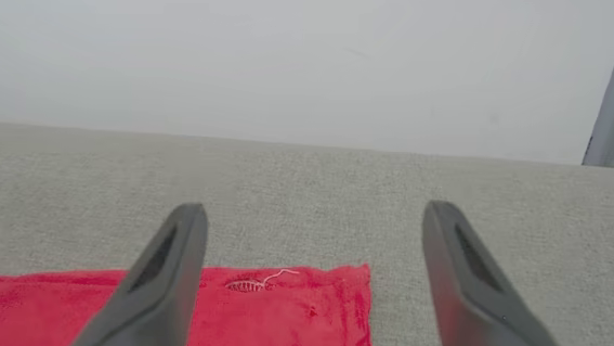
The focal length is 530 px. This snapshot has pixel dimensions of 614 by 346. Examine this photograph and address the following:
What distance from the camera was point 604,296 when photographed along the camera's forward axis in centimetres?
30.2

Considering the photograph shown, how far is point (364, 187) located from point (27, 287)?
216 mm

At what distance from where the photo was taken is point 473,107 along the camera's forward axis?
1.873 ft

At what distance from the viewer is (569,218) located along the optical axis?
1.158 feet

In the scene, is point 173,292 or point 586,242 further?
point 586,242

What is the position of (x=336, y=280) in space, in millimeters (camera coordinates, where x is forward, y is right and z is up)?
(300, 16, -59)

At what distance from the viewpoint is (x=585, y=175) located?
1.286 feet

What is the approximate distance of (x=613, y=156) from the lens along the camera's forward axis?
623 mm

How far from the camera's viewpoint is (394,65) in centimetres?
55.2

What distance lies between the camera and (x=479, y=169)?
0.39 metres

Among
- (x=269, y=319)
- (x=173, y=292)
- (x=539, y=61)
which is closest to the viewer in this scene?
(x=173, y=292)

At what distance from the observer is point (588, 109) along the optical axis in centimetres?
55.7

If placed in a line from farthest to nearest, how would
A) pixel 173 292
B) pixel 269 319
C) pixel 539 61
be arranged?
pixel 539 61 > pixel 269 319 > pixel 173 292

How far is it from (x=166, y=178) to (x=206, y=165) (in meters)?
0.03

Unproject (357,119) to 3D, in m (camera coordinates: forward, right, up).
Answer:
(0.599, 0.057, 0.060)

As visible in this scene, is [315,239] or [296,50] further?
[296,50]

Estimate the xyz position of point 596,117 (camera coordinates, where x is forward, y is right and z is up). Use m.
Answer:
(0.564, 0.307, 0.059)

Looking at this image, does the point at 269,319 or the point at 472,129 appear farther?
the point at 472,129

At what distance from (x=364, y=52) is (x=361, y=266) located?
0.30 metres

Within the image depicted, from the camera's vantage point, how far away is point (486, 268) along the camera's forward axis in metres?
0.09

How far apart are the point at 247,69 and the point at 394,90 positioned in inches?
6.35

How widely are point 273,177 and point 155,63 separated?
27.6cm

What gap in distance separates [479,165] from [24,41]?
50.4 centimetres
